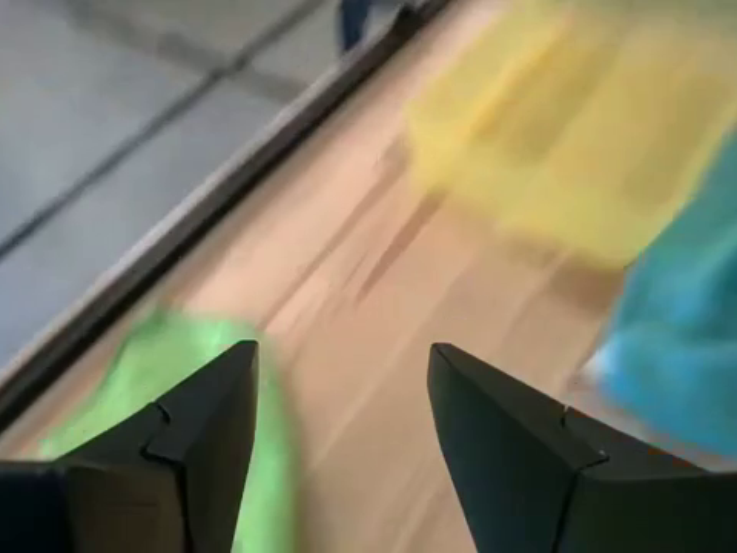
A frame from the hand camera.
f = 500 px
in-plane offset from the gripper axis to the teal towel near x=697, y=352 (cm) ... 21.6 to the right, 8.2 down
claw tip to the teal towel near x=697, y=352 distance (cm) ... 28.1
